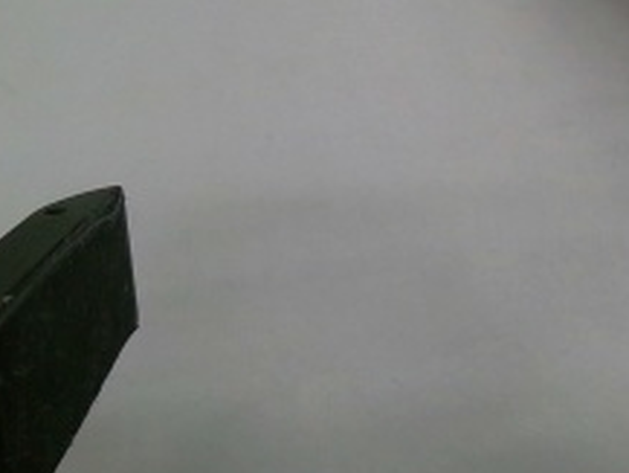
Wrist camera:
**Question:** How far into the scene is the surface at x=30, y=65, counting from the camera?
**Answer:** 23.6 centimeters.

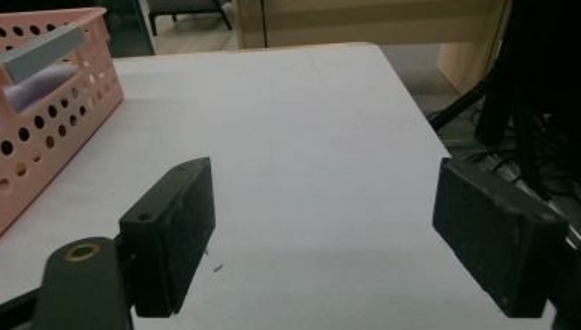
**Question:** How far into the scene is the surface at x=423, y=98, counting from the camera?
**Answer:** 168.5 centimeters.

